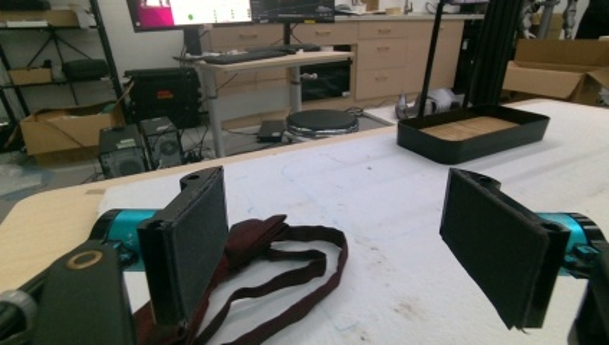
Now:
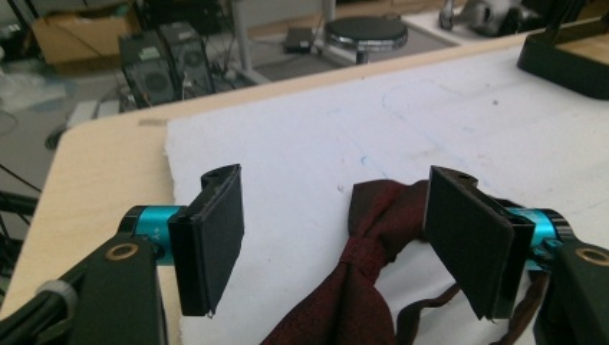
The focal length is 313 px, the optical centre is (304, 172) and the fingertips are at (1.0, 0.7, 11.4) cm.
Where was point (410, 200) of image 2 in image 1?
[258, 229]
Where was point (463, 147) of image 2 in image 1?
[329, 199]
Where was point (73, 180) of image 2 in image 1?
[16, 236]
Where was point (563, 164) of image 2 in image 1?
[398, 207]
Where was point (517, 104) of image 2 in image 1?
[385, 169]
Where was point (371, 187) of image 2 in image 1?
[240, 224]
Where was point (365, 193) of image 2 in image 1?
[235, 228]
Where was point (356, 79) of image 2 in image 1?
[269, 155]
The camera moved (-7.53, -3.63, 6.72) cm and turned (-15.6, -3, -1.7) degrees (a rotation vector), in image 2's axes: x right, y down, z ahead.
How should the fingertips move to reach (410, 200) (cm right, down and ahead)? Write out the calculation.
In image 1: (258, 229)
Lens distortion: small
Without the rotation = (258, 229) rotated by (15.6, 3, 1.7) degrees = (275, 142)
Disparity in x = 275 - 410 = -135 px
Pixels from centre = 275 - 304 = -29 px
Depth = (focal length * move right - pixels from centre * move ahead) / disparity = (313 * (-7.53) - (-29) * 6.72) / (-135) = (-2356.89 - (-194.88)) / (-135) = -2162.01 / (-135) = 16.0 cm
Right of the camera = (x - centre x) * depth / focal length = (410 - 304) * 16.0 / 313 = 5.4 cm
Down from the camera = (y - centre y) * depth / focal length = (200 - 172) * 16.0 / 313 = 1.4 cm
Offset = (right, down, depth) - fingertips = (5.4, 1.4, 16.0) - (1.0, 0.7, 11.4) = (4.4, 0.7, 4.6) cm
Between the fingers? no
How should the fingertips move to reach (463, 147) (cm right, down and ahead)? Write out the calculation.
In image 1: (329, 199)
Lens distortion: small
Without the rotation = (329, 199) rotated by (15.6, 3, 1.7) degrees = (347, 114)
Disparity in x = 347 - 463 = -116 px
Pixels from centre = 347 - 304 = 43 px
Depth = (focal length * move right - pixels from centre * move ahead) / disparity = (313 * (-7.53) - 43 * 6.72) / (-116) = (-2356.89 - 288.96) / (-116) = -2645.85 / (-116) = 22.8 cm
Right of the camera = (x - centre x) * depth / focal length = (463 - 304) * 22.8 / 313 = 11.6 cm
Down from the camera = (y - centre y) * depth / focal length = (147 - 172) * 22.8 / 313 = -1.8 cm
Offset = (right, down, depth) - fingertips = (11.6, -1.8, 22.8) - (1.0, 0.7, 11.4) = (10.6, -2.5, 11.4) cm
Between the fingers? no
